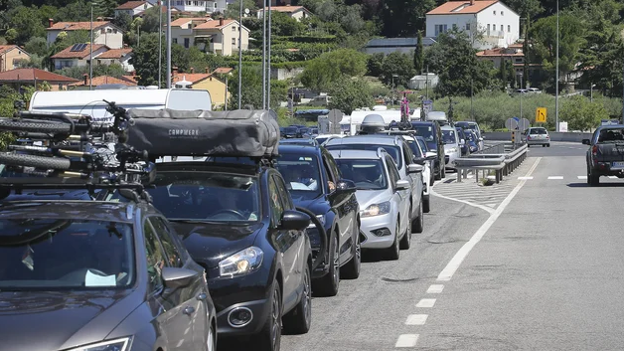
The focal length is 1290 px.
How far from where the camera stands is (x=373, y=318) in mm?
12200

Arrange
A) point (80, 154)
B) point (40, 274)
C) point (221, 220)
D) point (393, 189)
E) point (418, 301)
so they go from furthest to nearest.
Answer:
point (393, 189), point (418, 301), point (221, 220), point (80, 154), point (40, 274)

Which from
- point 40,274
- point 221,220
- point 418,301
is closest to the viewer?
point 40,274

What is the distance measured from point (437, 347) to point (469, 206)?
18.4 m

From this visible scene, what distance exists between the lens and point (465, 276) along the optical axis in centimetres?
1544

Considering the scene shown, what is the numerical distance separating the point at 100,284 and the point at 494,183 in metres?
32.3

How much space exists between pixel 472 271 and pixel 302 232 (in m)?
4.92

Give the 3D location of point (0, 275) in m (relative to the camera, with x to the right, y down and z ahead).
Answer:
(-1.76, 0.57, 7.29)

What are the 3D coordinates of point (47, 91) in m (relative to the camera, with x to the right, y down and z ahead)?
(-4.60, -1.45, 22.44)

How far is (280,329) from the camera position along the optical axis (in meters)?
10.1

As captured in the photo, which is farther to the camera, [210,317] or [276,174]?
[276,174]

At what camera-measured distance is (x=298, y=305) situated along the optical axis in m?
11.1

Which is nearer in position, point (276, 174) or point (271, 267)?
point (271, 267)

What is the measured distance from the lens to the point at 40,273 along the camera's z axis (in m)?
7.31

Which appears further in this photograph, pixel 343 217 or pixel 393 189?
pixel 393 189

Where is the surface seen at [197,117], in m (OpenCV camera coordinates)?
(-1.14, -0.57, 12.80)

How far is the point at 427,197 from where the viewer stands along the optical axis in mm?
26887

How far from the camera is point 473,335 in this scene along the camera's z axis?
11099 mm

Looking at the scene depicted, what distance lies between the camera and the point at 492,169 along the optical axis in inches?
1617

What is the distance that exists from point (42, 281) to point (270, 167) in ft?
15.9

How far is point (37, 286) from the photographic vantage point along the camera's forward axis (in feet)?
23.5

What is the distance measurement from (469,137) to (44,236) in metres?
53.3

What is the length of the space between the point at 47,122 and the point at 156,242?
1387 millimetres
